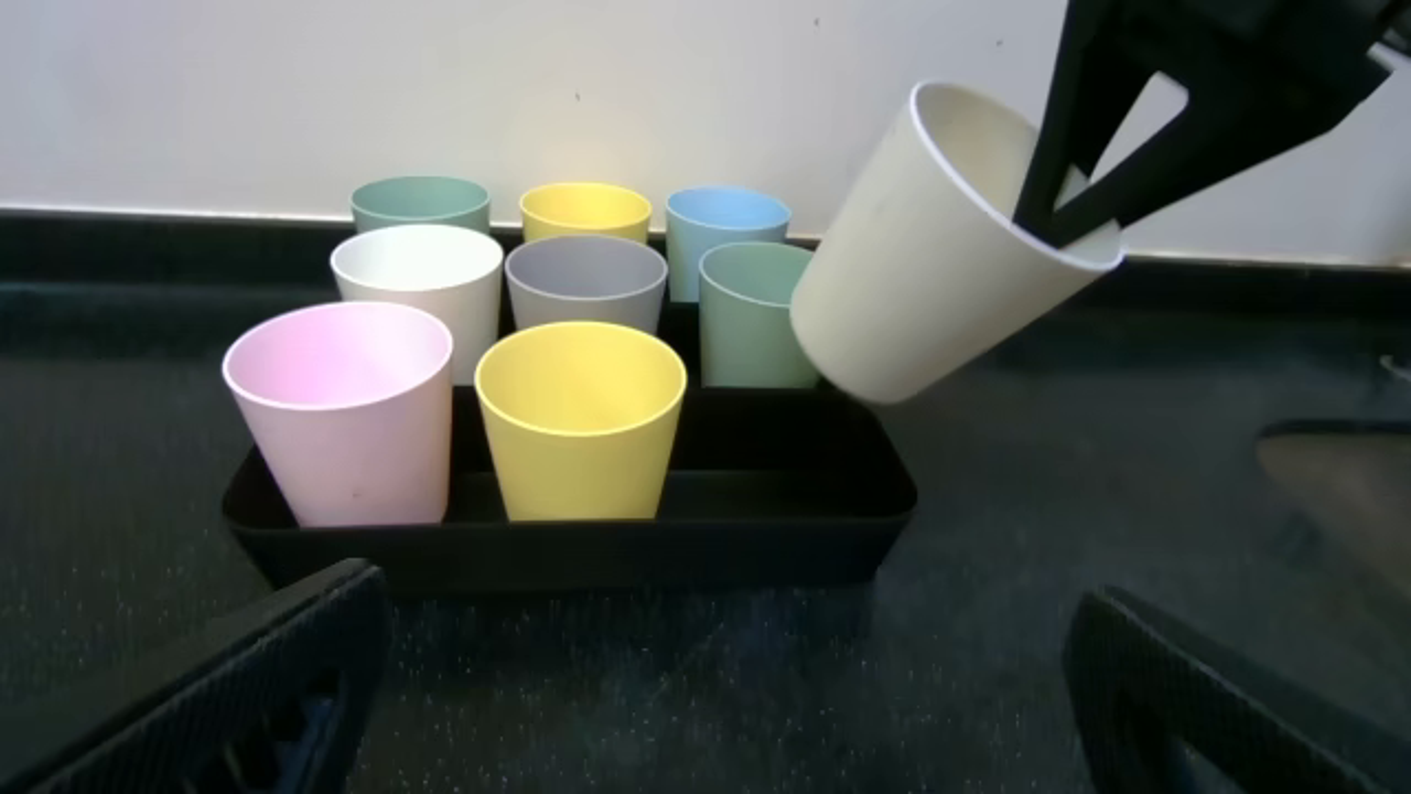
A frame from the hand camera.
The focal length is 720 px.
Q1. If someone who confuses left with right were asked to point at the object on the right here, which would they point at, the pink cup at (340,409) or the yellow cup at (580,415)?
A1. the pink cup

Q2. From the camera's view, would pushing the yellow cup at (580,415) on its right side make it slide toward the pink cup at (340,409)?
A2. yes

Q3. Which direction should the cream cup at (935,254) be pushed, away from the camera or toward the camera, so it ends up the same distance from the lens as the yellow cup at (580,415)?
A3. away from the camera

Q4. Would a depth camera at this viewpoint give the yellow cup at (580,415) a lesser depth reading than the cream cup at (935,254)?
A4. no

